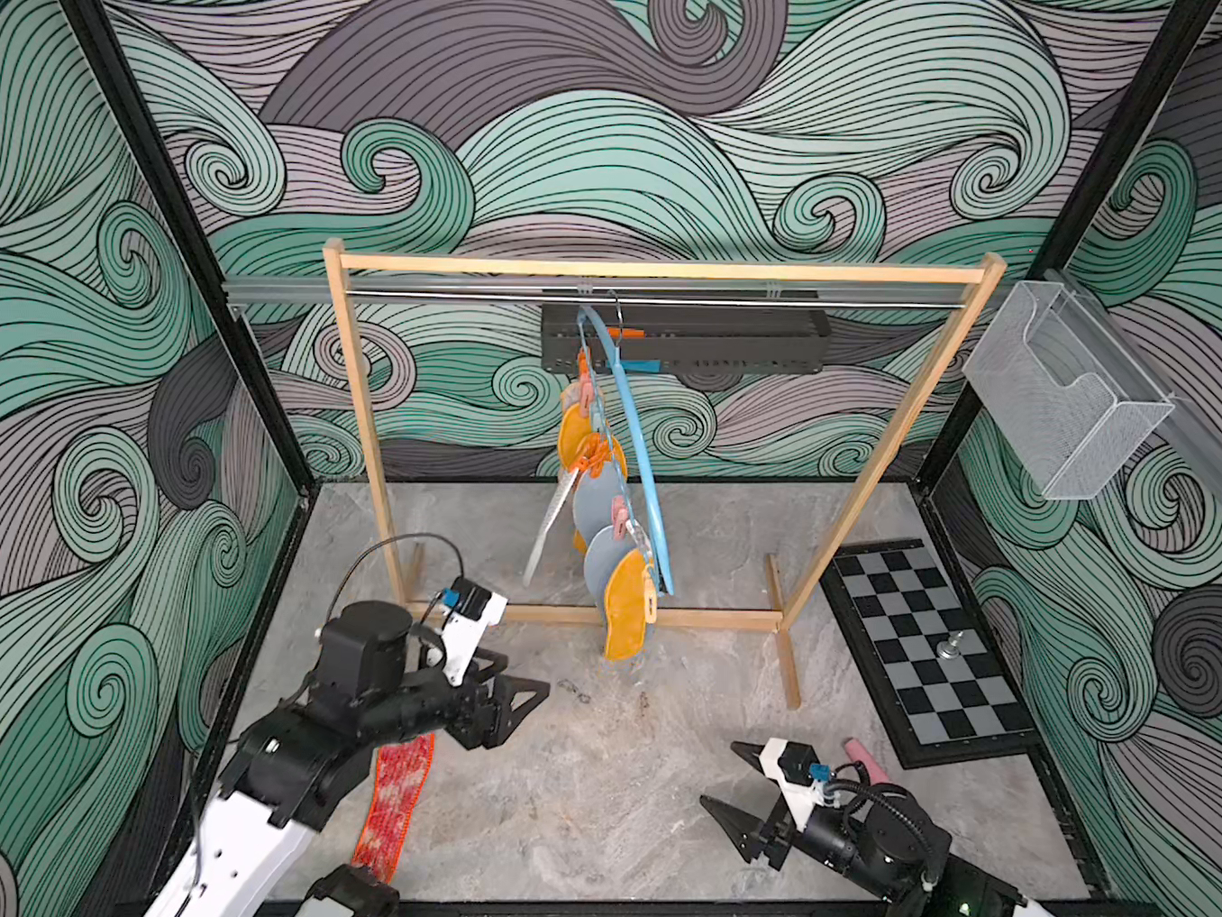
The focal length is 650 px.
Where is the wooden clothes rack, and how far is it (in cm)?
(780, 615), 99.1 cm
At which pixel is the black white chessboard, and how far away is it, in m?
(934, 683), 0.925 m
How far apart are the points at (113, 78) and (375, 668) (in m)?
0.771
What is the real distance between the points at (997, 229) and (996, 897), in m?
0.848
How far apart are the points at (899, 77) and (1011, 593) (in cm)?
75.6
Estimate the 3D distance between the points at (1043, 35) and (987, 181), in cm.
15.9
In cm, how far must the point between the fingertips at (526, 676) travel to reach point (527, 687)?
5.5
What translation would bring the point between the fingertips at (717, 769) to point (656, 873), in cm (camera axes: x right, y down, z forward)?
-6.3, 14.9, 6.0
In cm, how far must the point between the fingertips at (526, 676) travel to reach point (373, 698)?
18.0
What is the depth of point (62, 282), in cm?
70.4
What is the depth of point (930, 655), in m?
0.958
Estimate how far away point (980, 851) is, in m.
0.821
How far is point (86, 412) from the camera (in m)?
0.739
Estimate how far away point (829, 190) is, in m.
0.879
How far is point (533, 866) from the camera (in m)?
0.810
